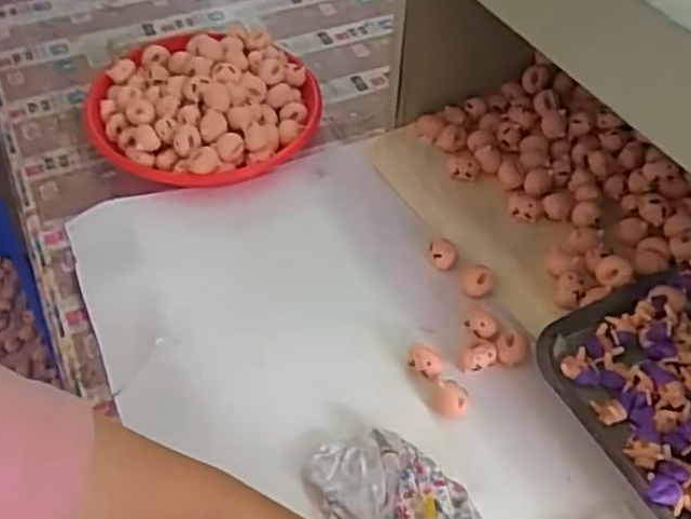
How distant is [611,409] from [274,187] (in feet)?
1.209

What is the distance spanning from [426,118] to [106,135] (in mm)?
329

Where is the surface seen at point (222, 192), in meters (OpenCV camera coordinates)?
(-0.119, -0.065, 0.692)

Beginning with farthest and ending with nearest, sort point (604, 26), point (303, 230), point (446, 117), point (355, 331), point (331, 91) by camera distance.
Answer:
point (331, 91) > point (446, 117) > point (303, 230) > point (355, 331) > point (604, 26)

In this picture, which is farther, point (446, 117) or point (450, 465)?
point (446, 117)

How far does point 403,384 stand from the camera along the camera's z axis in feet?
1.847

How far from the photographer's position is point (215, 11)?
2.970 feet

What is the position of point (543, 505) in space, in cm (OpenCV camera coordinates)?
(14.1, 17.5, 50.4)

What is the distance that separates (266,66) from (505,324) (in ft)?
1.220

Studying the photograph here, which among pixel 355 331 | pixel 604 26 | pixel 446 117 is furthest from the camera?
pixel 446 117

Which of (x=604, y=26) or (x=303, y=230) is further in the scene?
(x=303, y=230)

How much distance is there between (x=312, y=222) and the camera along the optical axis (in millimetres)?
667

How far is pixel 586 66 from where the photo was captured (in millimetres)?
461

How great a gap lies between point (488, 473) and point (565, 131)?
0.361 m

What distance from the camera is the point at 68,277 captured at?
629 millimetres

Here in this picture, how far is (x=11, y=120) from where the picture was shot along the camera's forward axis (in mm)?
766

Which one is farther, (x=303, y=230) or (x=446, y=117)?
(x=446, y=117)

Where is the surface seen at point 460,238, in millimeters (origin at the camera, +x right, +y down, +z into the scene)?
(107, -19, 661)

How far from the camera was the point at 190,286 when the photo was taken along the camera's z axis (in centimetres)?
59.9

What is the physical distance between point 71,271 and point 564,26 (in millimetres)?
450

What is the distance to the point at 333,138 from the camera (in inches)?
30.13

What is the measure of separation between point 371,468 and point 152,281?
0.244 meters

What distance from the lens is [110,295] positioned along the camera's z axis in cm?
60.2
